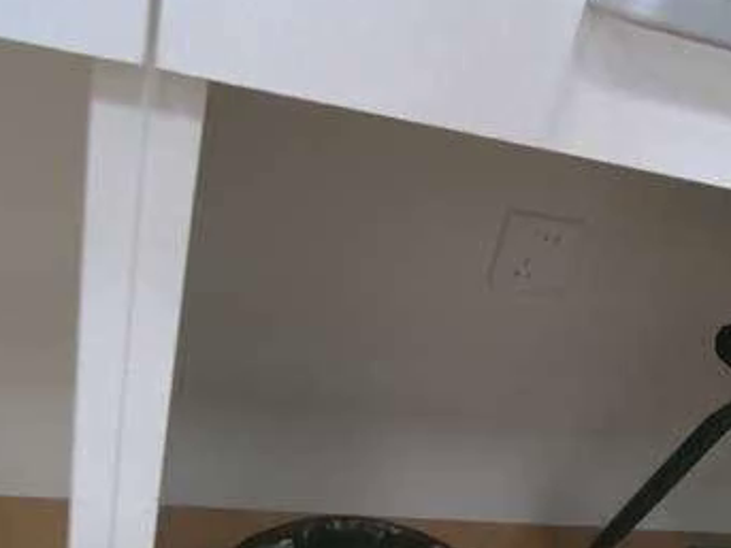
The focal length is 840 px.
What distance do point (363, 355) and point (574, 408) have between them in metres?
0.262

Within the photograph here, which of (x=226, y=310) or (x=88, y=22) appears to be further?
(x=226, y=310)

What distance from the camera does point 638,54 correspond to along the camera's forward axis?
29.6 centimetres

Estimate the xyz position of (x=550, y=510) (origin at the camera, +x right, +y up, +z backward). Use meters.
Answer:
(0.237, -0.303, -1.027)

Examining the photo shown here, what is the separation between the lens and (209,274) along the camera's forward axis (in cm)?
82.0

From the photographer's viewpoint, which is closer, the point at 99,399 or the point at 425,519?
the point at 99,399

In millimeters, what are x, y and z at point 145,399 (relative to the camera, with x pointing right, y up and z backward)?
(-95, -56, -371)

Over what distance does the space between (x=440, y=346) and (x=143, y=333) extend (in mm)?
558

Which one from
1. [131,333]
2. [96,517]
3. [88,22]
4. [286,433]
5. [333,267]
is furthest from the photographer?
[286,433]

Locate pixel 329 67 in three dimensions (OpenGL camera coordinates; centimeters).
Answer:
(-1.1, 6.7, -28.5)

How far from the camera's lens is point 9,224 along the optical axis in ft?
2.608

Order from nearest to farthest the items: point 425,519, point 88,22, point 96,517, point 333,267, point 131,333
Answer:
point 88,22 → point 131,333 → point 96,517 → point 333,267 → point 425,519

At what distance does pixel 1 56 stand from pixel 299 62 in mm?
529

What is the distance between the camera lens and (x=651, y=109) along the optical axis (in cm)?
30.7

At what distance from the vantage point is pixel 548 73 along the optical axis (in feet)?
0.969

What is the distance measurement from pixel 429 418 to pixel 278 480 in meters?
0.189

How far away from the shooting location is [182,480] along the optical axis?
944mm

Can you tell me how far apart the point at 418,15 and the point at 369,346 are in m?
0.617

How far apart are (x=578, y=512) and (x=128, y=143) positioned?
0.877m

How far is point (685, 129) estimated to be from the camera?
0.313m

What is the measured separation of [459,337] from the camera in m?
0.882

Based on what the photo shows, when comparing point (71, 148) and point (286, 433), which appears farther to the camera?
point (286, 433)

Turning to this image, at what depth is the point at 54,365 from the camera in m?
0.873
